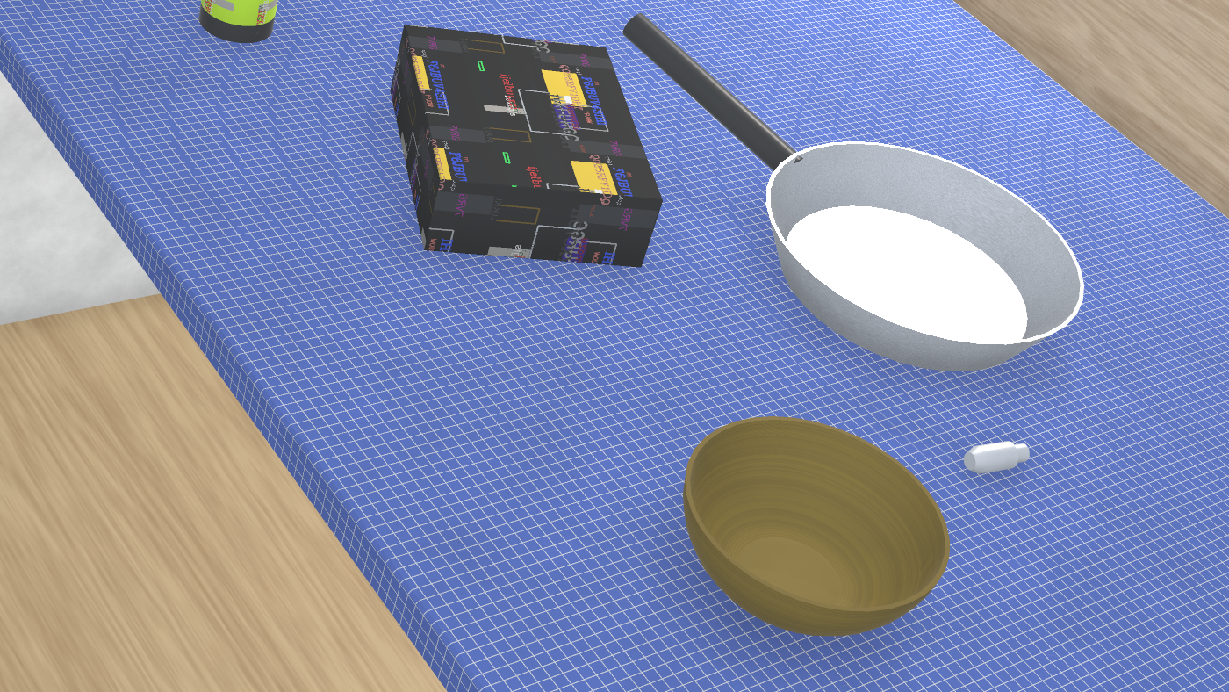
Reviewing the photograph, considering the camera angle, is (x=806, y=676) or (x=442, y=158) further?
(x=442, y=158)

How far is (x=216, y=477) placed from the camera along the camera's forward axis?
6.648ft

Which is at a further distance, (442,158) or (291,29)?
(291,29)

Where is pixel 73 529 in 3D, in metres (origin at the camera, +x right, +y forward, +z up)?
(-0.525, 1.922, -0.178)

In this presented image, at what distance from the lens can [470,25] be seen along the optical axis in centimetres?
158.9

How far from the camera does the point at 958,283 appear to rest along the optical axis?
1465 mm

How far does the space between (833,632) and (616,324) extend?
0.31m

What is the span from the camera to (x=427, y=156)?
52.86 inches

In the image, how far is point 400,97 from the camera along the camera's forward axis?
4.732 feet

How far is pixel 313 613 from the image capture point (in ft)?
6.28

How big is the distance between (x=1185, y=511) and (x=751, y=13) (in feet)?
2.06

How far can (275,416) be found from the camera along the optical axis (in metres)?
1.18

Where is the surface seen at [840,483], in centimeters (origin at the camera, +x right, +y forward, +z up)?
(13.8, 120.6, -8.4)

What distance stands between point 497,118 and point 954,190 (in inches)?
14.66

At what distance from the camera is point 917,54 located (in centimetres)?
174.8

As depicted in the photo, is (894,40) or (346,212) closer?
(346,212)

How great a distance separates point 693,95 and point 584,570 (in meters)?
0.49
